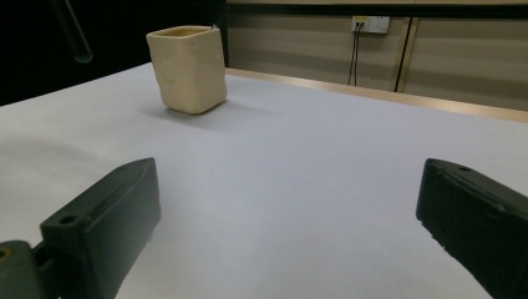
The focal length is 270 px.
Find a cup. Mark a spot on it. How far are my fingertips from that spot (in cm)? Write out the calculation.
Where the fingertips would meet: at (284, 165), depth: about 11.2 cm
Cup: at (186, 46), depth: about 33.6 cm
Ahead = object depth - fingertip depth = 33.6 - 11.2 = 22.4 cm
Right of the fingertips: about -10.5 cm
Down from the fingertips: about -13.4 cm
Straight-line distance = sqrt(ahead^2 + right^2 + down^2) = sqrt(22.4^2 + (-10.5)^2 + (-13.4)^2) = 28.1 cm
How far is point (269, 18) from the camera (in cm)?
154.8
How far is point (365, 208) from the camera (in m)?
0.221
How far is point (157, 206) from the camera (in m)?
0.088
